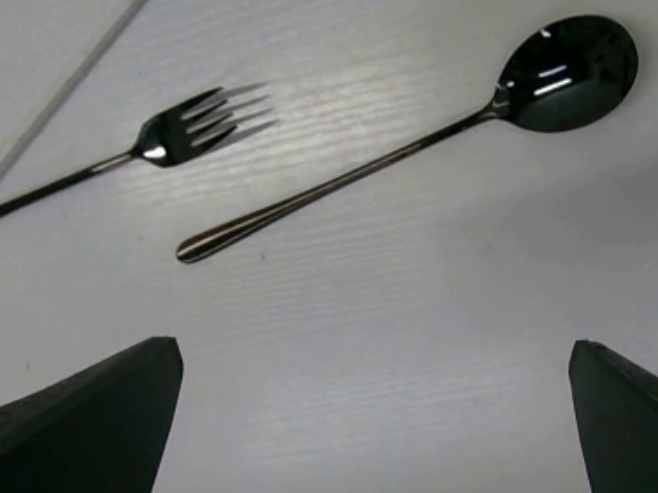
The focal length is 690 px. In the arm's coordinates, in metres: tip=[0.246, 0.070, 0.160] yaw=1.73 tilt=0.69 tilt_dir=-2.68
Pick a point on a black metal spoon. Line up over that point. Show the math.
Black metal spoon: at (571, 72)
Going straight down, the gripper lands at: (470, 240)
Offset right in the image: about 0.038 m
Offset up in the image: about 0.066 m
Image right, in the arm's axes = (cos(yaw), sin(yaw)) = (cos(1.73), sin(1.73)) = (-0.159, 0.987)
Image up, in the arm's axes = (-sin(yaw), cos(yaw)) = (-0.987, -0.159)
Move = offset right * image right + offset up * image up = 0.038 * (-0.159, 0.987) + 0.066 * (-0.987, -0.159) = (-0.071, 0.027) m
Goal = tip + move = (0.246, 0.070) + (-0.071, 0.027) = (0.175, 0.097) m
Length of the move = sqrt((-0.071)^2 + 0.027^2) = 0.076 m
Lined up already (within 0.02 m)? 0.076 >= 0.02, so no
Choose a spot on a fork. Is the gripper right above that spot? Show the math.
Fork: at (185, 132)
Going straight down, the gripper lands at: (470, 240)
Offset right in the image: about -0.125 m
Offset up in the image: about 0.043 m
Image right, in the arm's axes = (cos(yaw), sin(yaw)) = (cos(1.73), sin(1.73)) = (-0.159, 0.987)
Image up, in the arm's axes = (-sin(yaw), cos(yaw)) = (-0.987, -0.159)
Move = offset right * image right + offset up * image up = -0.125 * (-0.159, 0.987) + 0.043 * (-0.987, -0.159) = (-0.023, -0.130) m
Goal = tip + move = (0.246, 0.070) + (-0.023, -0.130) = (0.223, -0.060) m
Length of the move = sqrt((-0.023)^2 + (-0.130)^2) = 0.132 m
Lined up (within 0.02 m)? 0.132 >= 0.02, so no
